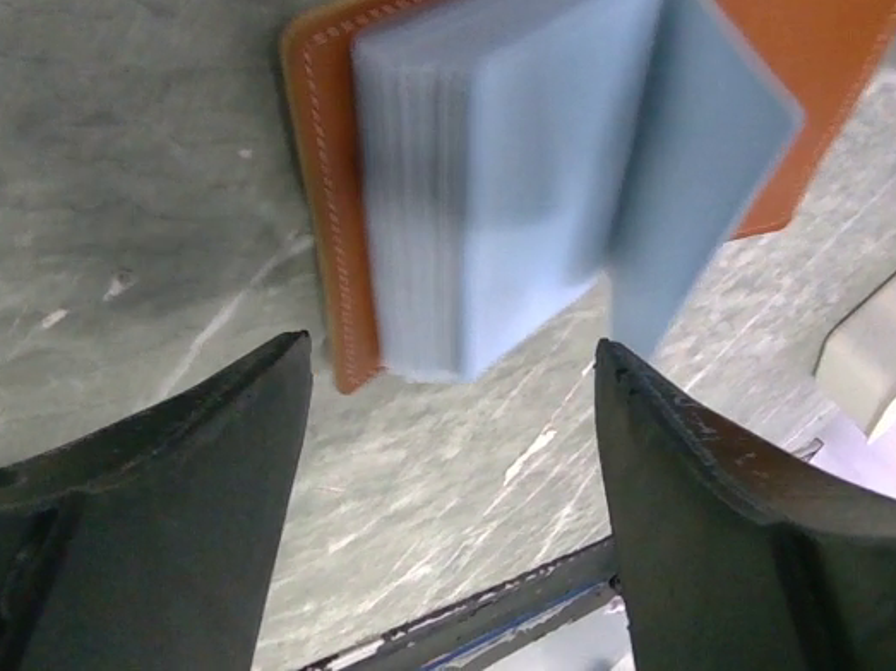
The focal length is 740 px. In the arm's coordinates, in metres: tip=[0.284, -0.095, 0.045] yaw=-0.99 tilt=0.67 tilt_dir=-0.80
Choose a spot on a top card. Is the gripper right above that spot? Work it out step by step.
Top card: pixel (706, 132)
Where the gripper would land: (401, 298)
Gap right in the image ≈ 0.059 m
Gap up in the image ≈ 0.033 m
Image right, in the arm's axes = (cos(yaw), sin(yaw)) = (cos(-0.99), sin(-0.99)) = (0.549, -0.836)
Image up, in the arm's axes = (-sin(yaw), cos(yaw)) = (0.836, 0.549)
Move = gap right × image right + gap up × image up = 0.059 × (0.549, -0.836) + 0.033 × (0.836, 0.549) = (0.060, -0.031) m
Target = tip + move = (0.284, -0.095) + (0.060, -0.031) = (0.344, -0.126) m
Distance to move = √(0.060² + (-0.031)²) = 0.068 m
Lined up (within 0.02 m)? 0.068 ≥ 0.02, so no
